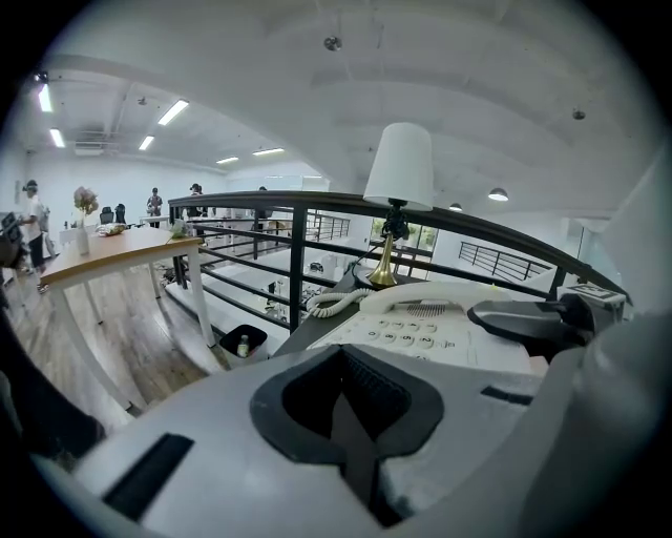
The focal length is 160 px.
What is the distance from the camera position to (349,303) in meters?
0.273

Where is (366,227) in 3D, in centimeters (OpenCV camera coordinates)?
(141.5, -185.4, 716.8)

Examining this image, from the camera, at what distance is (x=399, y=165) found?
271 millimetres

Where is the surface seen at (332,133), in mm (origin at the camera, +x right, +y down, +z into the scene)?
(-108, -3393, 3322)

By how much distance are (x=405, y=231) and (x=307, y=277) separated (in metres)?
0.568

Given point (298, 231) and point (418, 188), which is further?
point (298, 231)

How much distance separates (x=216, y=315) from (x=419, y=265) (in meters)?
1.451

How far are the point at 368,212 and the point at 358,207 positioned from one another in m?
0.044

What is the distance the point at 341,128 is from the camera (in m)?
3.274

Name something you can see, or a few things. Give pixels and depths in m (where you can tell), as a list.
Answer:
- telephone (441, 321)
- black railing (297, 252): 0.765 m

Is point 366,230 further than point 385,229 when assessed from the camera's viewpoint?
Yes

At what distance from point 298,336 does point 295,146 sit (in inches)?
137.99

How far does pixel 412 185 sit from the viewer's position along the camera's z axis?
268mm

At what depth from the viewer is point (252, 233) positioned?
82.3 centimetres

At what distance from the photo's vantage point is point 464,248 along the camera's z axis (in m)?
5.694

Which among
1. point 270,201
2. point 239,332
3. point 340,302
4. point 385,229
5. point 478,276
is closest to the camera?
point 340,302

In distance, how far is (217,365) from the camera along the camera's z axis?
809 mm

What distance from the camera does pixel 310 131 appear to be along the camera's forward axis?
2.715m
